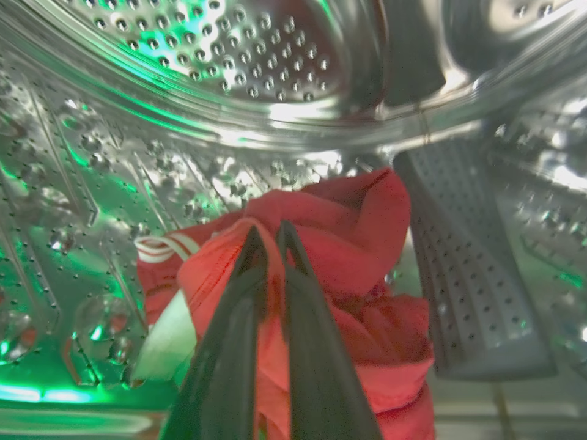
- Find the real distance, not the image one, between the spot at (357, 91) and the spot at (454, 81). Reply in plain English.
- A straight line from the spot at (357, 91) to the spot at (454, 81) would be 8.5 centimetres long.
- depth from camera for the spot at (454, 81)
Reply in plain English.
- The scene depth at the spot at (454, 81) is 27.2 centimetres.
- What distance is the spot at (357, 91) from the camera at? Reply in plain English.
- From the lens, the spot at (357, 91) is about 29.3 centimetres away.
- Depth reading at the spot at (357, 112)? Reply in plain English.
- Looking through the camera, the spot at (357, 112) is about 30.4 centimetres away.
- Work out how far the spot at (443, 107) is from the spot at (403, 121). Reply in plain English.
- The 3D distance between the spot at (443, 107) and the spot at (403, 121) comes to 3.6 centimetres.
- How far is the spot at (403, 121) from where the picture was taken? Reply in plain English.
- The distance between the camera and the spot at (403, 121) comes out to 29.3 centimetres.
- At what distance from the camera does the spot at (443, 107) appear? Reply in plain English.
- From the look of it, the spot at (443, 107) is 28.4 centimetres from the camera.
